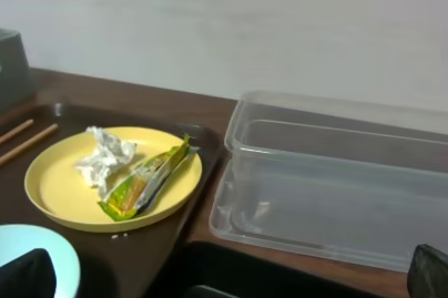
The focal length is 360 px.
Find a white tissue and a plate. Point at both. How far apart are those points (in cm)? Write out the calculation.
White tissue: pixel (114, 151), depth ≈ 39.9 cm
Plate: pixel (61, 194), depth ≈ 37.7 cm
Gap across the image ≈ 6.7 cm
Depth gap = 39.9 - 37.7 = 2.2 cm
Distance = sqrt(gap across the image^2 + depth gap^2) = sqrt(6.7^2 + 2.2^2) = 7.1 cm
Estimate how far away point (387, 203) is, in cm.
37.7
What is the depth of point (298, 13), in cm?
53.8
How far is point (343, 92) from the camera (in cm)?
57.5
